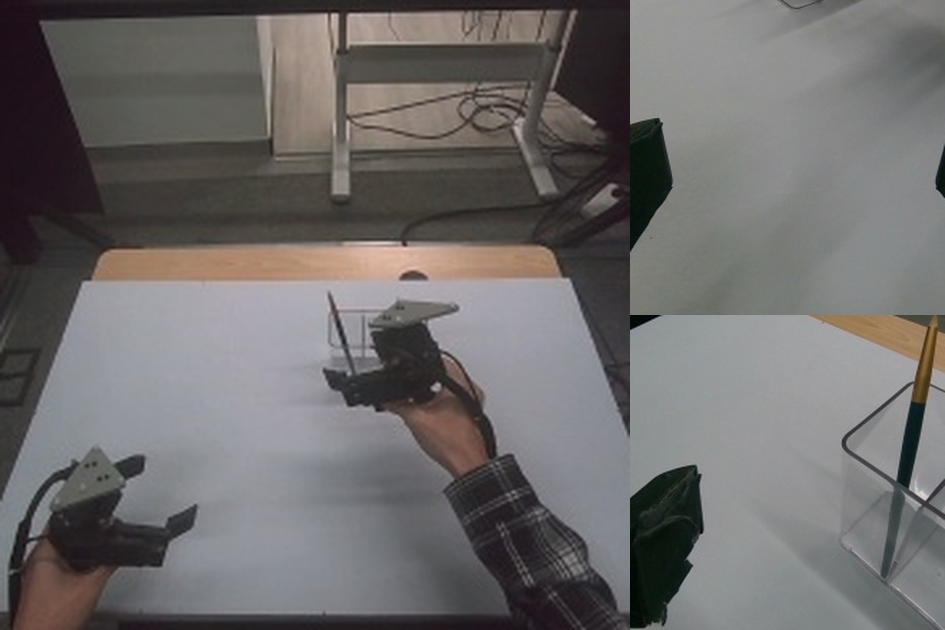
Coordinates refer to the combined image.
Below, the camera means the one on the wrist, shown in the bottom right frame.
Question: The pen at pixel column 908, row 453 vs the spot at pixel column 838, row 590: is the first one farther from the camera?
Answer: no

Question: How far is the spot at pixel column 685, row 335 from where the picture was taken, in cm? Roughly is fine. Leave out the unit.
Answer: 40

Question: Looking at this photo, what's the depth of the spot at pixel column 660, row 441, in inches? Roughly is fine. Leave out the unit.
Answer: 12

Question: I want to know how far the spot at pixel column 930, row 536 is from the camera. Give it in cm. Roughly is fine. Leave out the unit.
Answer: 13

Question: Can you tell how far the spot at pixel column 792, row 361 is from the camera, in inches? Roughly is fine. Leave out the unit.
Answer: 14

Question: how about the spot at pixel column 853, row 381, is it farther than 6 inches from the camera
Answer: yes

